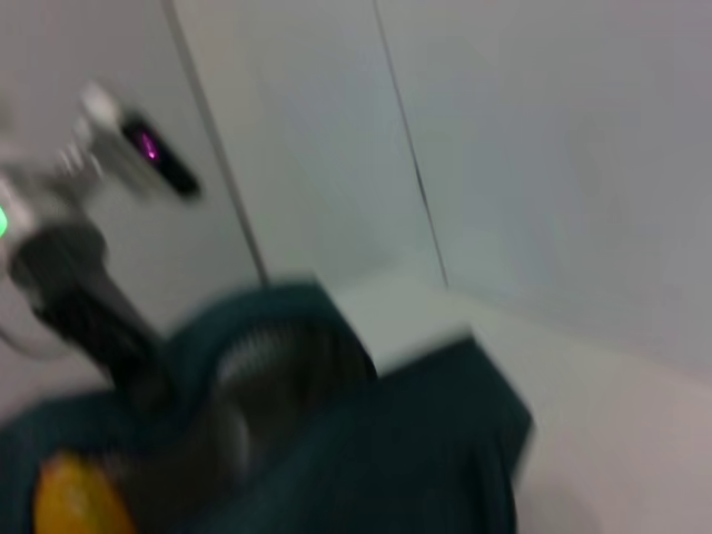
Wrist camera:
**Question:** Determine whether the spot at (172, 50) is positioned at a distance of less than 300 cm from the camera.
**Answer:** yes

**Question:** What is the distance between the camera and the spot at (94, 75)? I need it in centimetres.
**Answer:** 124.9 cm

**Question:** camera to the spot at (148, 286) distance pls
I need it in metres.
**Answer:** 1.386 m

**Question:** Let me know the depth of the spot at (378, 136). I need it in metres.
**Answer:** 0.728 m

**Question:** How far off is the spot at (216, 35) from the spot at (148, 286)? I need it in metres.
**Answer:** 0.565 m

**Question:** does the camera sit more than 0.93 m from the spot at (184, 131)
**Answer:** yes

